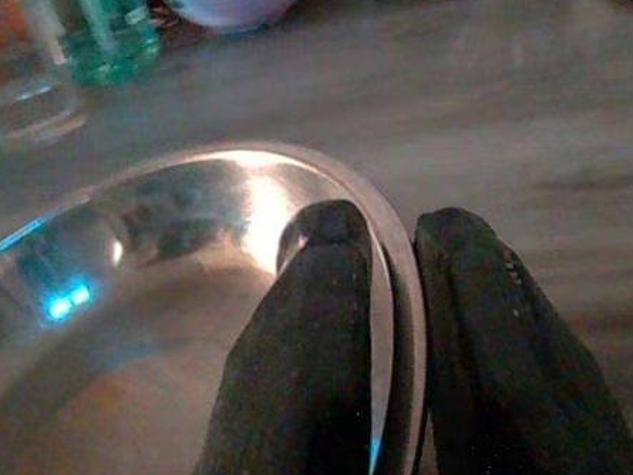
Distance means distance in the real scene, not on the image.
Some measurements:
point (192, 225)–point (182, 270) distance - 1.5 cm
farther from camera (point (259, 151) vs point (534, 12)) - point (534, 12)
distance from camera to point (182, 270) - 18.2 cm
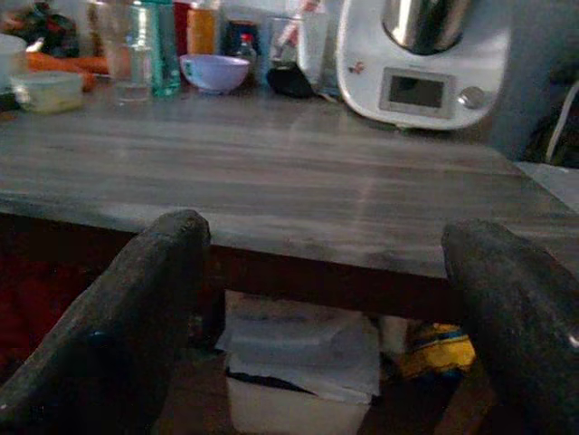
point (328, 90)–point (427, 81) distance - 25.9 cm
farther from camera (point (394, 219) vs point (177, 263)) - point (394, 219)
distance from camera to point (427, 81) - 60.7 cm
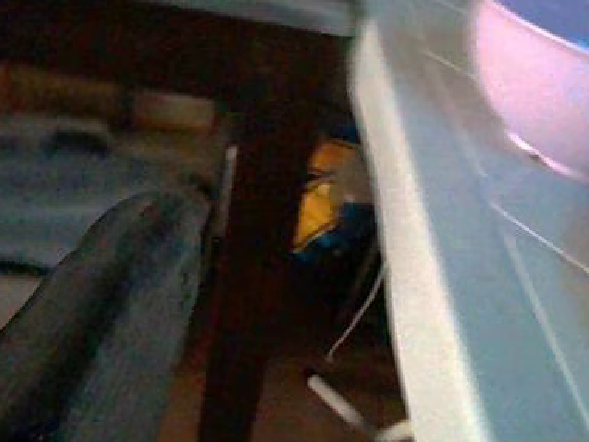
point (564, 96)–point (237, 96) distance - 26.9 cm
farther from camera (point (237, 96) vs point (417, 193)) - point (237, 96)
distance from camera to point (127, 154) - 99.8 cm
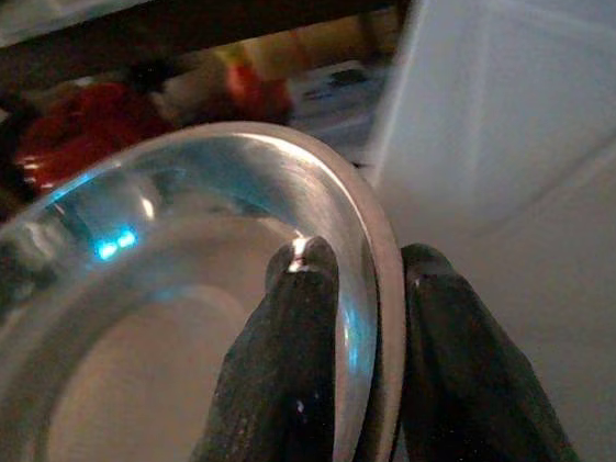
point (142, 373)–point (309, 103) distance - 93.5 cm
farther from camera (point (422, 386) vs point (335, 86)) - point (335, 86)
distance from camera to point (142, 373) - 16.5 cm
